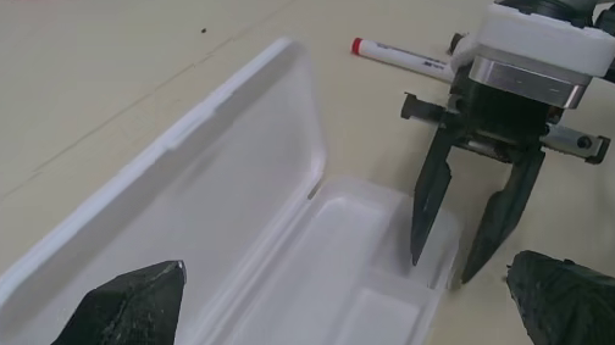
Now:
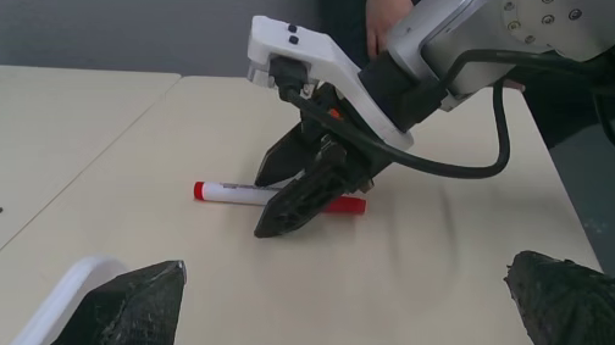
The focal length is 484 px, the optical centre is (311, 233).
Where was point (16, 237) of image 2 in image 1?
[213, 52]
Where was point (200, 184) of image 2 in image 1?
[359, 40]
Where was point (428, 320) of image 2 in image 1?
hidden
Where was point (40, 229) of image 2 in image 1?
[231, 50]
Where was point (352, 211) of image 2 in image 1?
hidden
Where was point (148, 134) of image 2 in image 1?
out of view
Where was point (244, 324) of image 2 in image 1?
[368, 144]
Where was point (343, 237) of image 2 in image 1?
hidden
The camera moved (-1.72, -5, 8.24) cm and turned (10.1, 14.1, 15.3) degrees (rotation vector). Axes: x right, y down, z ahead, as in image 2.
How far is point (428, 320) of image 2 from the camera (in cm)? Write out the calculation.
Same point in image 1: hidden, so can't triangulate
Depth ≈ 26.5 cm
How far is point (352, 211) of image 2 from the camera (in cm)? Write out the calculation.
Same point in image 1: hidden, so can't triangulate
Depth ≈ 34.4 cm
